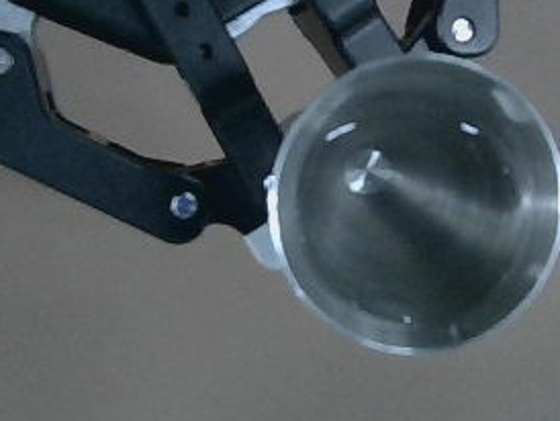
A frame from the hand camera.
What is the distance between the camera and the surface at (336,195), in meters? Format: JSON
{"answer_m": 0.180}
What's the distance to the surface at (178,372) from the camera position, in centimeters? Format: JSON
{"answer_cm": 41.5}
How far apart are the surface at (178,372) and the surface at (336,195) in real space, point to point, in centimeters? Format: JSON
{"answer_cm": 25.2}
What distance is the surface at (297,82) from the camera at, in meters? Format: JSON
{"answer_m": 0.448}
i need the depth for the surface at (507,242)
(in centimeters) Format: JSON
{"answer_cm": 15.9}
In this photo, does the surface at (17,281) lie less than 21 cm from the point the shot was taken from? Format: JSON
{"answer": false}
